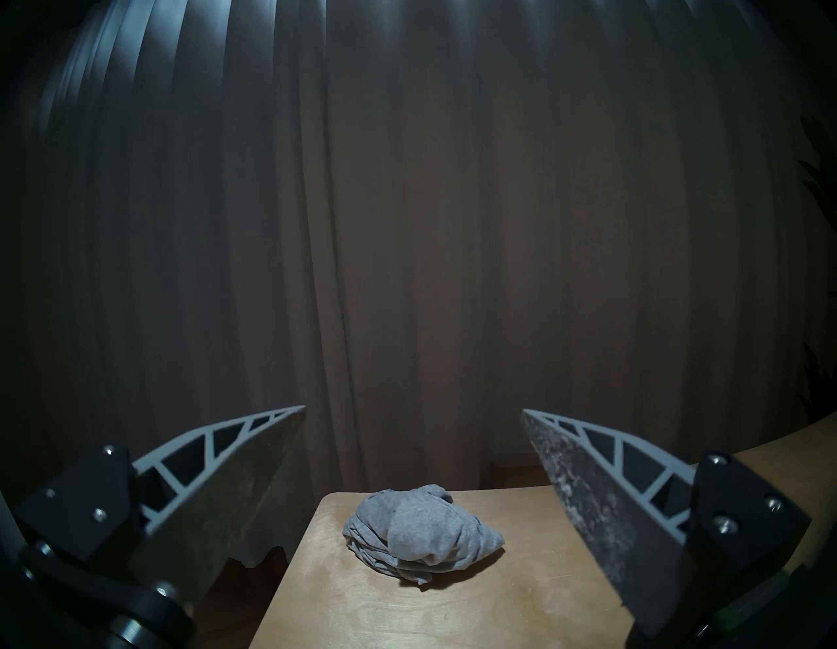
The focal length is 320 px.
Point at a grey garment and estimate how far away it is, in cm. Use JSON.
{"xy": [414, 535], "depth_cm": 27.7}
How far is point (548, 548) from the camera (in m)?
0.322
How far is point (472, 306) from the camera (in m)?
0.926
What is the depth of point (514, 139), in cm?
86.8
